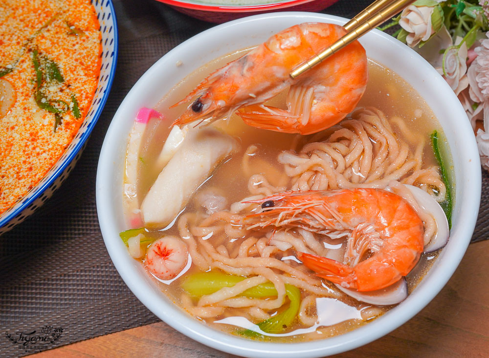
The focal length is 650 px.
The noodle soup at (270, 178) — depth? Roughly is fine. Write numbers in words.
thirty-three centimetres

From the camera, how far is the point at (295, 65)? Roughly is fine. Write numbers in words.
twenty-nine centimetres

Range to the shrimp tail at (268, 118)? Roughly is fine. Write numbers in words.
thirty-one centimetres

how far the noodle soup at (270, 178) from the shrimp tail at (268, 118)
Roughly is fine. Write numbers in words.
four centimetres

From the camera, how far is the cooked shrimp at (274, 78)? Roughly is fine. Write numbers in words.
twenty-nine centimetres

